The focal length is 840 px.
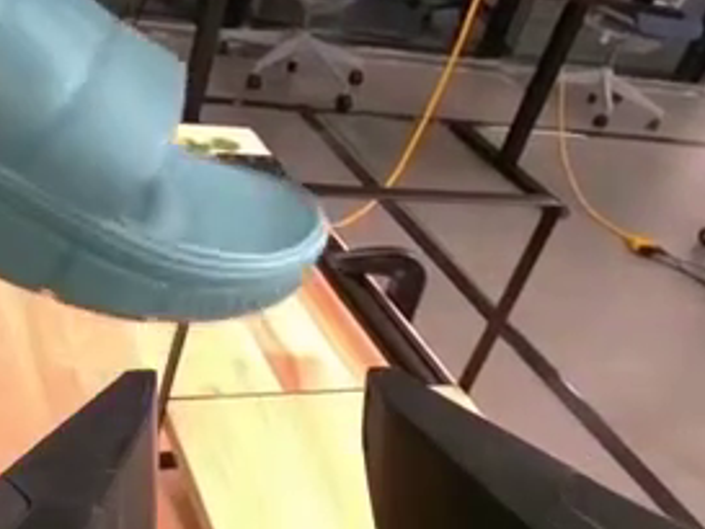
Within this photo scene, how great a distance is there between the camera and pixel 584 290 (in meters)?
2.99

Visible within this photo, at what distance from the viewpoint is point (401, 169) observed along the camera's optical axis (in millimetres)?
3325

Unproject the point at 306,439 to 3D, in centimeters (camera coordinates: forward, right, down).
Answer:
(46.0, -2.7, 9.6)

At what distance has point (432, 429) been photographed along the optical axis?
0.290 feet

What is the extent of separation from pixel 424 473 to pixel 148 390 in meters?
0.03

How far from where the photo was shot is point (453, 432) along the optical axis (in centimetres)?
8.8

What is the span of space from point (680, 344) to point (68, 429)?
2966 millimetres

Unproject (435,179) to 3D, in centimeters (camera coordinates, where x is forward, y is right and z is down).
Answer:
(332.8, 29.9, -32.8)

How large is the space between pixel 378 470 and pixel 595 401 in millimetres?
2427

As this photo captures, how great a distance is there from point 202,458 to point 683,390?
2.44 metres

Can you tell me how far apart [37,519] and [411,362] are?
56.3 centimetres

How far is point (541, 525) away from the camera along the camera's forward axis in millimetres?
69

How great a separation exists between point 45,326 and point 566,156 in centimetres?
380.1

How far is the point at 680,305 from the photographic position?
3.11 m

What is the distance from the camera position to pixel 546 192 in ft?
11.75

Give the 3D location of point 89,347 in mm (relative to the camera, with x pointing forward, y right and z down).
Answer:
(532, -174, 55)

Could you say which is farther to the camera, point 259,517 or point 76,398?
point 76,398

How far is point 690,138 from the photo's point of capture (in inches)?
194.31

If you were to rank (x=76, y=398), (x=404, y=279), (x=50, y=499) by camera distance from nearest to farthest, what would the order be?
(x=50, y=499)
(x=76, y=398)
(x=404, y=279)

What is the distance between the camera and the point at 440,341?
243.3 cm

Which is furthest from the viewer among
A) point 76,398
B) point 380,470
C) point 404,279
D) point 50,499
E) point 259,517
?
point 404,279

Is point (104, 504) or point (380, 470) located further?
point (380, 470)
